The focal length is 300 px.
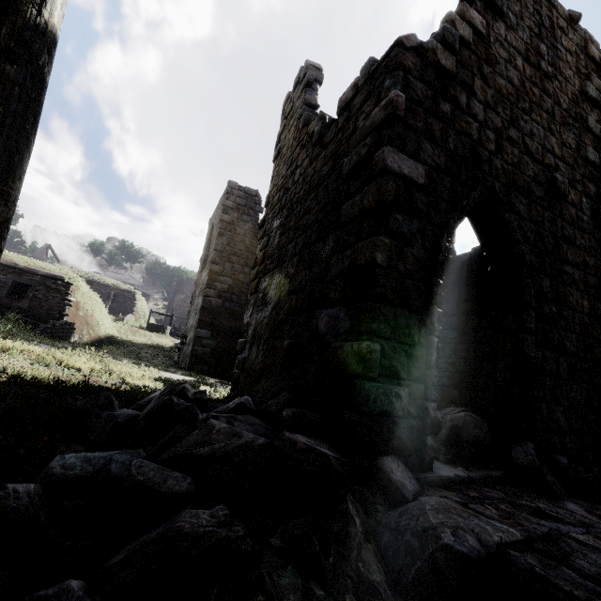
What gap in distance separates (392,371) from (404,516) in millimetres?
1389

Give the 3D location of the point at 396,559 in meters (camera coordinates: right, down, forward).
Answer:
(0.71, 1.91, 2.22)

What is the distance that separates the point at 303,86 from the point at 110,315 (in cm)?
2527

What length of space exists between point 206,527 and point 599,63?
458 inches

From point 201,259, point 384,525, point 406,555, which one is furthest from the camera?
point 201,259

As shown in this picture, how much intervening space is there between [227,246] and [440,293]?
13.7 m

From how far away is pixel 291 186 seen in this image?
7453mm

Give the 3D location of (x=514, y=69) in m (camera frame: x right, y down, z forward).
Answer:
(3.89, -4.20, 5.48)

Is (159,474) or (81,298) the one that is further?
(81,298)

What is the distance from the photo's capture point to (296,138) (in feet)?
26.4

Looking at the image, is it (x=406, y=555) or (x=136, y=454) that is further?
(x=136, y=454)

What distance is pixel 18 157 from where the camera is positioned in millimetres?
2340

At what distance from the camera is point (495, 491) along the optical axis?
11.3ft

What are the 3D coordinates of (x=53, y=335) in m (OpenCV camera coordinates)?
(-10.67, 1.52, 12.96)

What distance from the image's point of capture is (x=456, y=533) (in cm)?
224

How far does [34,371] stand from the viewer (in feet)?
16.0

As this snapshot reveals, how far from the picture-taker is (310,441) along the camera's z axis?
2879mm

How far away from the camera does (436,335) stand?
378 centimetres

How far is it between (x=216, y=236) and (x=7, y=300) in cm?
988

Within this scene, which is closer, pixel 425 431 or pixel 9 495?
pixel 9 495

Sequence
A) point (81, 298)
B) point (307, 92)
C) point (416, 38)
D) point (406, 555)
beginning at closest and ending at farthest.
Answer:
point (406, 555)
point (416, 38)
point (307, 92)
point (81, 298)

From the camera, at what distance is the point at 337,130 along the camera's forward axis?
556 cm

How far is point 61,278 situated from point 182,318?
31298 millimetres
